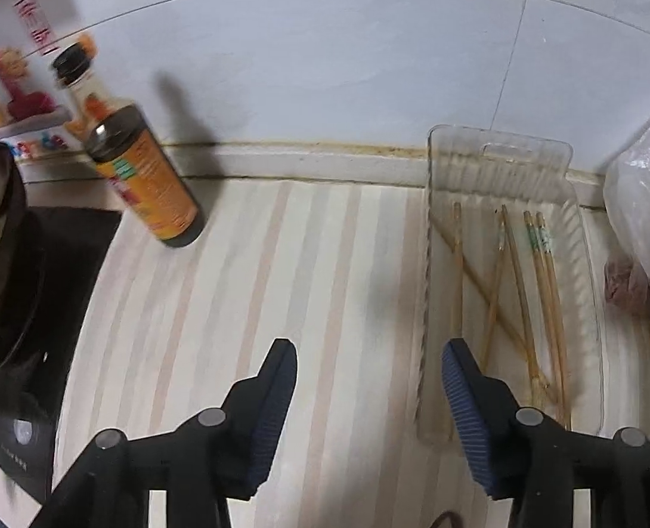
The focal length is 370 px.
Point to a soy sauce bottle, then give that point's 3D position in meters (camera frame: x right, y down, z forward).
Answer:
(144, 169), at (-0.162, -0.081, 0.289)

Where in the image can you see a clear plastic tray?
(436, 276)

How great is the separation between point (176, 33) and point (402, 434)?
0.406 metres

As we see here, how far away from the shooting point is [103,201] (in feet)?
1.465

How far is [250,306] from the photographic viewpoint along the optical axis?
354mm

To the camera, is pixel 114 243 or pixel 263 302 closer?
pixel 263 302

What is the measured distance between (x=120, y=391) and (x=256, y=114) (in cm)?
32.3

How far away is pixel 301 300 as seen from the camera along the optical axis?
351 millimetres

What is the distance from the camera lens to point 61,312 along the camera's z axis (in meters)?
0.378

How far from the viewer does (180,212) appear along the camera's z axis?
0.358m

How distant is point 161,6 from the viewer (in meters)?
0.236

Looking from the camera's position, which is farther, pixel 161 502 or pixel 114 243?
pixel 114 243

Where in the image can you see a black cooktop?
[24, 383]

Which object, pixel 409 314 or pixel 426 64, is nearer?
pixel 426 64

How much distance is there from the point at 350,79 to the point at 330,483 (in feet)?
1.151

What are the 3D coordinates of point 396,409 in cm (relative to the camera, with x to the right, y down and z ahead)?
(6.0, 12.6, 29.5)

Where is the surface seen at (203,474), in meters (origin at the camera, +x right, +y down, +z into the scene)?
(-0.025, 0.042, 0.062)

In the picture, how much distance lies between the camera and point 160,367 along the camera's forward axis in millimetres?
337

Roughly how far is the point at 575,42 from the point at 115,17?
404mm

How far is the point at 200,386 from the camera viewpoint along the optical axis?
1.066 ft
